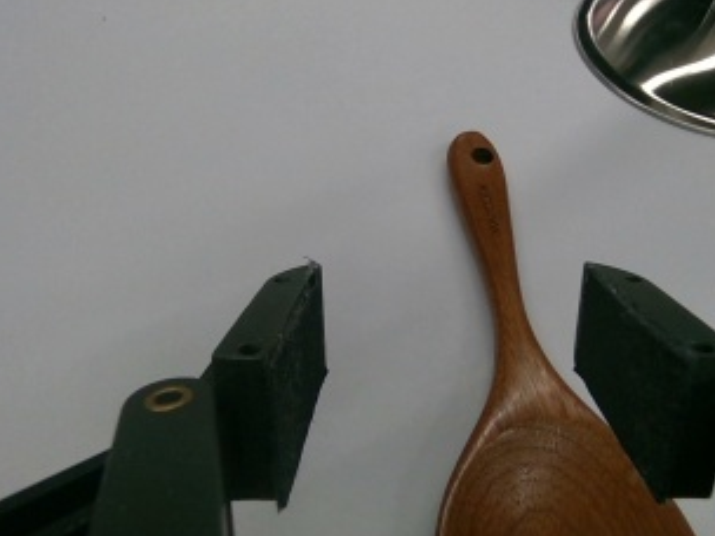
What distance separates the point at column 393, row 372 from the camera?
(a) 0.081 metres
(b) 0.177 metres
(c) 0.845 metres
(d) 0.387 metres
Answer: b
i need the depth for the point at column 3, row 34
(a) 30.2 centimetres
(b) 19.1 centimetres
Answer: a
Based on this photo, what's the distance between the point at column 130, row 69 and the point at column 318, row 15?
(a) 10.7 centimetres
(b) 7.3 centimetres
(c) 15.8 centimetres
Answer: a
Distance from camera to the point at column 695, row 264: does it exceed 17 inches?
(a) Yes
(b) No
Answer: b
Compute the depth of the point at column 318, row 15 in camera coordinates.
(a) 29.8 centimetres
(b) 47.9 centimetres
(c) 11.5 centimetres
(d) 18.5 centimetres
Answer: a
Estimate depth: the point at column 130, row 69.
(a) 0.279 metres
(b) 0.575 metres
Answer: a
